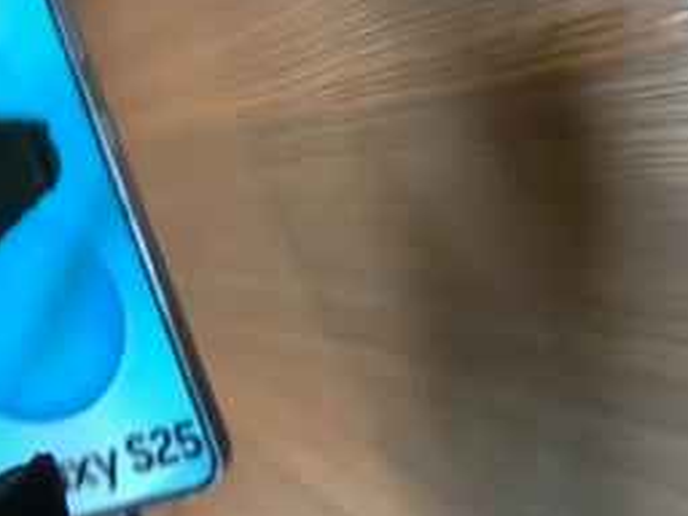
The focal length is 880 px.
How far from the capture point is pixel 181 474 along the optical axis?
0.684 ft

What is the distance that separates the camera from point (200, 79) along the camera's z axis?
413mm

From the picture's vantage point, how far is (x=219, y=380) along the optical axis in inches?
17.75

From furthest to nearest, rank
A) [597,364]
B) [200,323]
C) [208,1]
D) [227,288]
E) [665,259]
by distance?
[200,323] > [227,288] > [208,1] > [597,364] > [665,259]

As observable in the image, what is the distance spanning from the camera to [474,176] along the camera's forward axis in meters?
0.224

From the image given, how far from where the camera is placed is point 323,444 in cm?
34.4

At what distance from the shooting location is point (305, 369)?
35.0cm

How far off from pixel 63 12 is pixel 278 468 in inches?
9.79

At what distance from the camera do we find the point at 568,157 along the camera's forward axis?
19.0cm

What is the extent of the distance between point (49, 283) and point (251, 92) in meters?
0.170

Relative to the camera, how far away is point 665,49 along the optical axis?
0.522 ft

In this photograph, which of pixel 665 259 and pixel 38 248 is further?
pixel 38 248

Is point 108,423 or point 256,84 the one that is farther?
point 256,84

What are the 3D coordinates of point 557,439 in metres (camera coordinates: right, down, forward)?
(0.052, 0.044, 0.210)

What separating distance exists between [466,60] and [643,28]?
0.208 feet

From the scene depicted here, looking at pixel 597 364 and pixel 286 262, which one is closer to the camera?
pixel 597 364

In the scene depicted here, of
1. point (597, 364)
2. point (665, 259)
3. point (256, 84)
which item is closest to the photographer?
point (665, 259)

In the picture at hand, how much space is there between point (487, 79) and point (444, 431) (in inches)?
4.18

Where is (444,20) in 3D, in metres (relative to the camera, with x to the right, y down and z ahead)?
(0.027, -0.063, 0.226)

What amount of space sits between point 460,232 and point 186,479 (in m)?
0.091

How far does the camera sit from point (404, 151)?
25.6 cm

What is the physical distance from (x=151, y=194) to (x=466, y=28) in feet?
1.096

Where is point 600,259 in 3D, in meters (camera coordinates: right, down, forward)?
(0.056, 0.000, 0.186)
